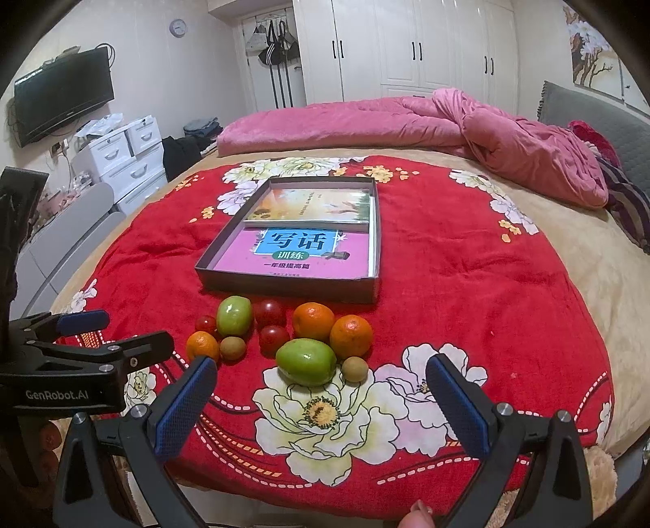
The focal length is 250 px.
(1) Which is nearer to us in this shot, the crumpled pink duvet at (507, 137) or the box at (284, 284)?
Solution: Measured from the camera, the closer of the crumpled pink duvet at (507, 137) and the box at (284, 284) is the box.
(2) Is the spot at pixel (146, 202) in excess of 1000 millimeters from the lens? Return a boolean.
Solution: False
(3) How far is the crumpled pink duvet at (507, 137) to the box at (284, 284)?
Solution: Straight-line distance, the crumpled pink duvet at (507, 137) to the box at (284, 284): 689 millimeters.
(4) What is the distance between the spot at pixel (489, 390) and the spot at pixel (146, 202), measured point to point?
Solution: From the spot at pixel (489, 390) to the spot at pixel (146, 202) it is 925 millimeters.
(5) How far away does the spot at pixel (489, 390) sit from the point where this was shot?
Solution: Seen from the camera, the spot at pixel (489, 390) lies at a depth of 178 millimeters.
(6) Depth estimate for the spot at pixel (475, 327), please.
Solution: Seen from the camera, the spot at pixel (475, 327) lies at a depth of 224 millimeters.
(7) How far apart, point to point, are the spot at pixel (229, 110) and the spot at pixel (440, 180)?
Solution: The direct distance between the spot at pixel (229, 110) and the spot at pixel (440, 180) works out to 3079 millimeters.
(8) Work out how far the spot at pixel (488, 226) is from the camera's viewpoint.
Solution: The spot at pixel (488, 226) is at a depth of 346 millimeters.
